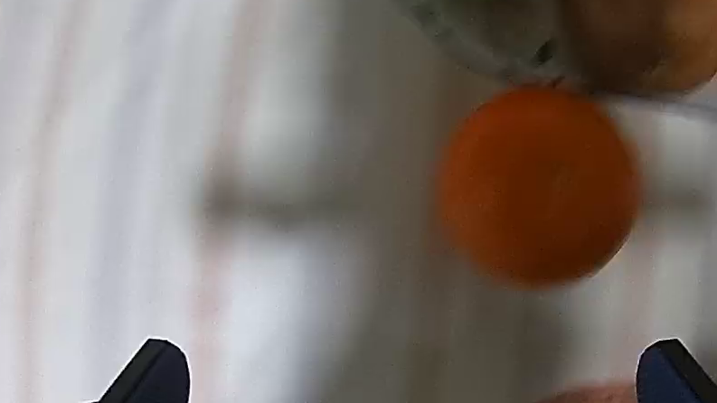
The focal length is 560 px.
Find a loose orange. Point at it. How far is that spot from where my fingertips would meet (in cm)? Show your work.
Where the fingertips would meet: pixel (409, 327), depth: about 13.1 cm
Loose orange: pixel (536, 183), depth: about 15.2 cm
Forward = object depth - fingertip depth = 15.2 - 13.1 = 2.1 cm
Right of the fingertips: about 3.5 cm
Down from the fingertips: about -3.4 cm
Distance = sqrt(forward^2 + right^2 + down^2) = sqrt(2.1^2 + 3.5^2 + (-3.4)^2) = 5.3 cm
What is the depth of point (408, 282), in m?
0.196
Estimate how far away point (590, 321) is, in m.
0.196
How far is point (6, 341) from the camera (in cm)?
18.7
